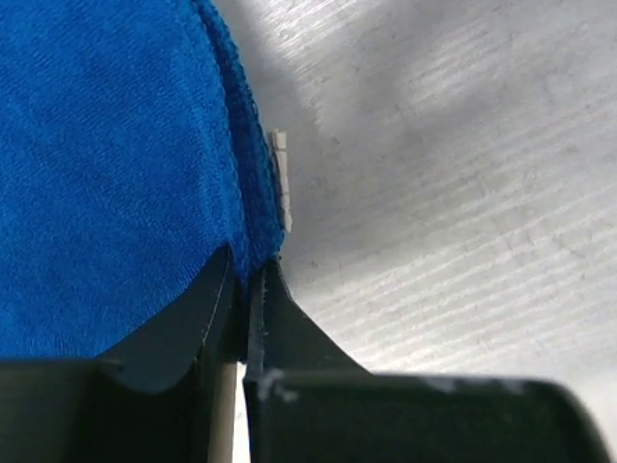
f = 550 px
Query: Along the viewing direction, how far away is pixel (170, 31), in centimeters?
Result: 12.6 cm.
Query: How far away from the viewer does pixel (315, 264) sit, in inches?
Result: 6.5 in.
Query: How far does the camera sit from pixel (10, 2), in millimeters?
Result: 123 mm.
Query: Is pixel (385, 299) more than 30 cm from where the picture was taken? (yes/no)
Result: No.
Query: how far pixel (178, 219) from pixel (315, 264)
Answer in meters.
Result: 0.043 m.
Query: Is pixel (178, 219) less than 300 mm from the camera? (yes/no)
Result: Yes.
